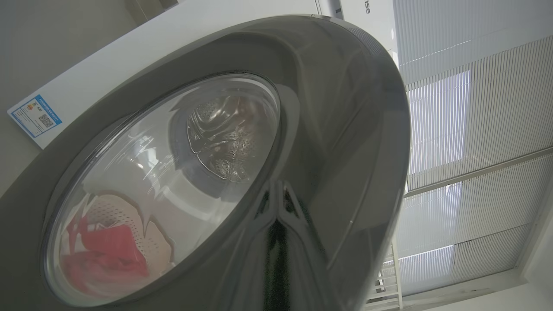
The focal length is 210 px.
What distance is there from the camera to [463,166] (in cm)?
169.4

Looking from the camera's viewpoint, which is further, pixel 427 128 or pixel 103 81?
pixel 427 128

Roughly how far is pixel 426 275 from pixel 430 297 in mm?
329

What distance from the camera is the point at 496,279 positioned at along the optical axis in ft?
7.824

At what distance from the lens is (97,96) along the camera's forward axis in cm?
42.8

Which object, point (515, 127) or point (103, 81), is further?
point (515, 127)

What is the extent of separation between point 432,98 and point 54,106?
1.878m

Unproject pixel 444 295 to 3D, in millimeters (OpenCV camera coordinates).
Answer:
(1962, 1506, 2420)

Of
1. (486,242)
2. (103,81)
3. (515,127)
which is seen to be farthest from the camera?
(486,242)

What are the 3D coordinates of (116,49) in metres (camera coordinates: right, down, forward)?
(-0.312, -0.228, 0.384)

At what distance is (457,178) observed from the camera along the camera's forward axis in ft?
5.701

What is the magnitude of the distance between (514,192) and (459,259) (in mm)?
920

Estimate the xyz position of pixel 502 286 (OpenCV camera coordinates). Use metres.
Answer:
(2.607, 1.375, 2.315)

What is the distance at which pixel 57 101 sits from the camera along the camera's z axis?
0.432 m

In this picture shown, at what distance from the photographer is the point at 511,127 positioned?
4.931 ft

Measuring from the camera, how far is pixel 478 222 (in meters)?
1.991

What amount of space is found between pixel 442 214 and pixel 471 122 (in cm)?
88.9

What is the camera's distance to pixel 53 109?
0.441 meters

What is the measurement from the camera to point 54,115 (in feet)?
1.470

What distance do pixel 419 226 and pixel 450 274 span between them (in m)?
1.033

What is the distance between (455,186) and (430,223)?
439 mm

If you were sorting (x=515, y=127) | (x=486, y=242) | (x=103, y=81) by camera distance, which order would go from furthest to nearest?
(x=486, y=242) > (x=515, y=127) > (x=103, y=81)

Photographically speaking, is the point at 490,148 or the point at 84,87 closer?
the point at 84,87
